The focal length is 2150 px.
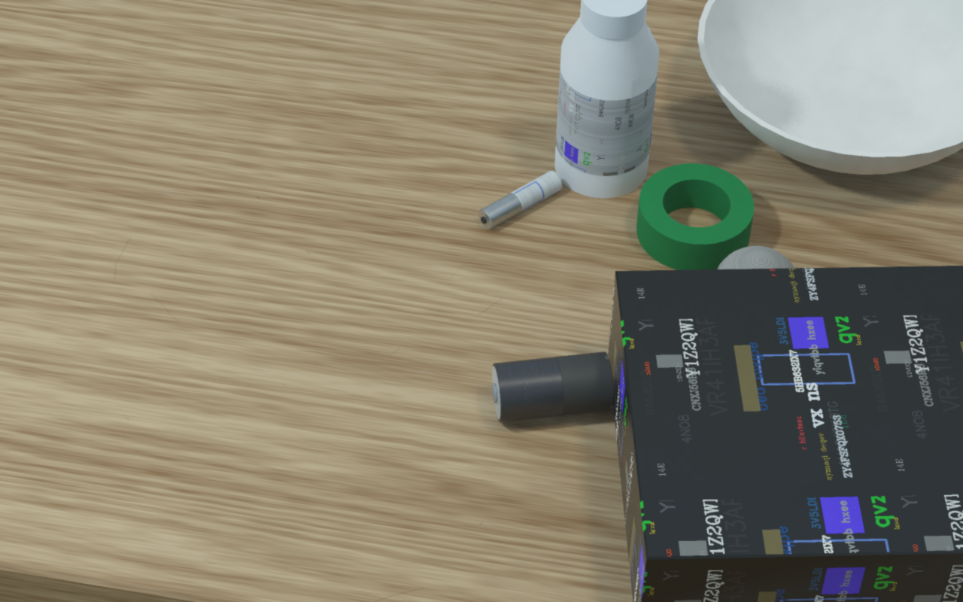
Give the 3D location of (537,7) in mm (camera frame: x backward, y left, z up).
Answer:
(-1135, -30, 155)

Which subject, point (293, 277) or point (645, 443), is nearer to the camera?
point (645, 443)

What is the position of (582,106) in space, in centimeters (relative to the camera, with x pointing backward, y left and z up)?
(-99.9, -4.7, 9.1)

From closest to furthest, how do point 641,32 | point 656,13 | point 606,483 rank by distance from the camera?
1. point 606,483
2. point 641,32
3. point 656,13

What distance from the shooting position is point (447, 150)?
1.060 metres

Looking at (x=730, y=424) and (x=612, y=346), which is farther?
(x=612, y=346)

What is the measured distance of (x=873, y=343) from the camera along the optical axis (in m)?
0.903

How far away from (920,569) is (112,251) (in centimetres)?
40.6

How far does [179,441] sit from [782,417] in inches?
10.26

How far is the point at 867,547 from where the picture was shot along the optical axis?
2.726 ft

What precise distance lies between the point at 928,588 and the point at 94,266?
41.0 centimetres

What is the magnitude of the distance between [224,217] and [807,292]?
0.285 m

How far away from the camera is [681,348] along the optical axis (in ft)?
2.950

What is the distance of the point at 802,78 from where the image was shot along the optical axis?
109.4cm

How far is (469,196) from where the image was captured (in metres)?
1.038

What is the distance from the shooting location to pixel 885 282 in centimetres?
92.7

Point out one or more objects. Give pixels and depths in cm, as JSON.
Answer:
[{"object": "bottle", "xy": [606, 98], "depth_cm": 99.1}]

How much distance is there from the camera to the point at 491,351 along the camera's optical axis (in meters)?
0.970
